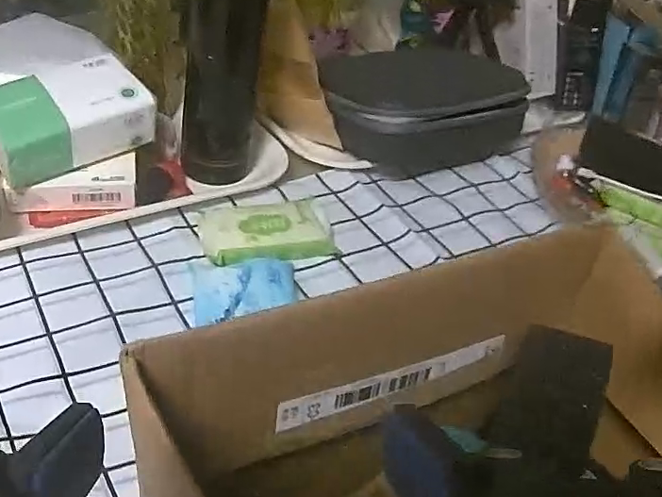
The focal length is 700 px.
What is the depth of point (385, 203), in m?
0.626
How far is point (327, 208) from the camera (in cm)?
61.6
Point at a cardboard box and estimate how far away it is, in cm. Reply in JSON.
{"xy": [451, 382], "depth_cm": 33.2}
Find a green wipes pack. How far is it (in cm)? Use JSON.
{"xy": [265, 231], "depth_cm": 55.0}
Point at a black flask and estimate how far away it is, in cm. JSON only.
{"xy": [225, 46], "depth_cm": 55.2}
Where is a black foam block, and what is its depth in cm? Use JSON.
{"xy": [556, 382], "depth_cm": 27.6}
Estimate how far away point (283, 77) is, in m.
0.652
